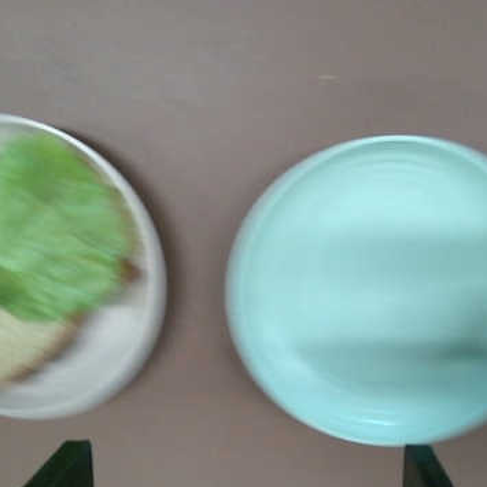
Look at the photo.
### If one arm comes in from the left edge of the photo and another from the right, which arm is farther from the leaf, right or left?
right

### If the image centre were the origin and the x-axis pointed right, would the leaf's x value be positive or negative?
negative

